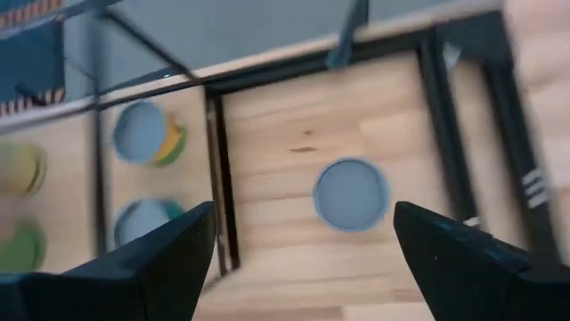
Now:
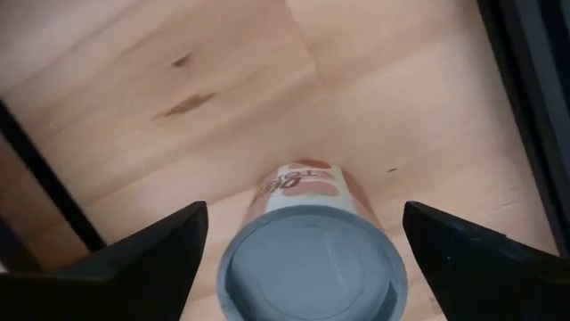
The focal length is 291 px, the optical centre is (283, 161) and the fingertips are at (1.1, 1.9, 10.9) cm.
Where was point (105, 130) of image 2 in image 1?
[263, 148]
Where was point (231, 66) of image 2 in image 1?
[328, 140]
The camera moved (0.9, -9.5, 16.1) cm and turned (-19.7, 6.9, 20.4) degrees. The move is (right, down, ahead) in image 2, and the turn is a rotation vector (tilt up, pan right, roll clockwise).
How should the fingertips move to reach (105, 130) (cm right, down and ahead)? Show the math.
In image 1: (263, 148)
Lens distortion: small
Without the rotation = (263, 148) rotated by (19.7, -6.9, -20.4) degrees = (202, 58)
Parallax in x = 202 - 105 = 97 px
Pixels from centre = 202 - 283 = -81 px
Depth = (focal length * move right - pixels from centre * move ahead) / parallax = (291 * 0.9 - (-81) * 16.1) / 97 = (261.9 - (-1304.1)) / 97 = 1566 / 97 = 16.1 cm
Right of the camera: about -10.0 cm
Down from the camera: about -1.7 cm
Offset = (right, down, depth) - fingertips = (-10.0, -1.7, 16.1) - (1.1, 1.9, 10.9) = (-11.1, -3.6, 5.2) cm
Between the fingers? no
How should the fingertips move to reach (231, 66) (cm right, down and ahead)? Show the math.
In image 1: (328, 140)
Lens distortion: small
Without the rotation = (328, 140) rotated by (19.7, -6.9, -20.4) degrees = (266, 26)
Parallax in y = 26 - 66 = -40 px
Pixels from centre = 26 - 161 = -135 px
Depth = (focal length * move down - pixels from centre * move ahead) / parallax = (291 * (-9.5) - (-135) * 16.1) / (-40) = (-2764.5 - (-2173.5)) / (-40) = -591 / (-40) = 14.8 cm
Right of the camera = (x - centre x) * depth / focal length = (231 - 283) * 14.8 / 291 = -2.6 cm
Down from the camera = (y - centre y) * depth / focal length = (66 - 161) * 14.8 / 291 = -4.8 cm
Offset = (right, down, depth) - fingertips = (-2.6, -4.8, 14.8) - (1.1, 1.9, 10.9) = (-3.7, -6.7, 3.9) cm
Between the fingers? no
